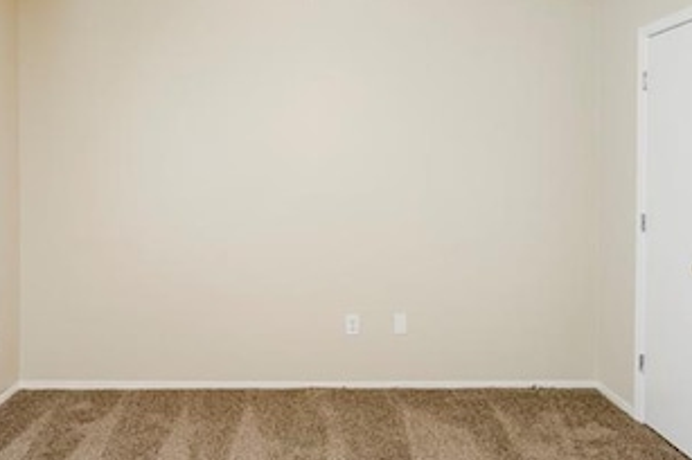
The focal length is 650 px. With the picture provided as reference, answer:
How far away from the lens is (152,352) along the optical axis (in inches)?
156

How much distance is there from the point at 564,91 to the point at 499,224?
903mm

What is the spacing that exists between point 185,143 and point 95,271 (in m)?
0.95

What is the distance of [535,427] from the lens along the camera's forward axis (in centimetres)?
350

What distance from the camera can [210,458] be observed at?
121 inches

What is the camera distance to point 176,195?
3.91 meters

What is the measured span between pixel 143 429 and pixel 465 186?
2.27 m

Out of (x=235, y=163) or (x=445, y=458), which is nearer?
(x=445, y=458)

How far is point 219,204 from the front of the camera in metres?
3.93

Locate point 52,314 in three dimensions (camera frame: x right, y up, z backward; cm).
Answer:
(-178, -50, -392)

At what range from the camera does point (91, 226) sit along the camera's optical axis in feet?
12.8

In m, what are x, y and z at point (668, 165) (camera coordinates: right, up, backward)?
(1.57, 0.33, -3.27)

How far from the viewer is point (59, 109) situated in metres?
3.80

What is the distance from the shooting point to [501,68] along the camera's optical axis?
3954 mm

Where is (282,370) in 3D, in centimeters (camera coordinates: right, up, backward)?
(-39, -84, -403)

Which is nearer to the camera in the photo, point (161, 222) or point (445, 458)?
point (445, 458)

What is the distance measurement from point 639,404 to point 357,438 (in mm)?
1526

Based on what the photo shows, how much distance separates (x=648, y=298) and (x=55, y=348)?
3376 millimetres

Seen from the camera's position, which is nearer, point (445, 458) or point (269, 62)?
point (445, 458)

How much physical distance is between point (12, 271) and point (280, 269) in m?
1.57

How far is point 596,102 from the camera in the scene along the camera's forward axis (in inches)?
158
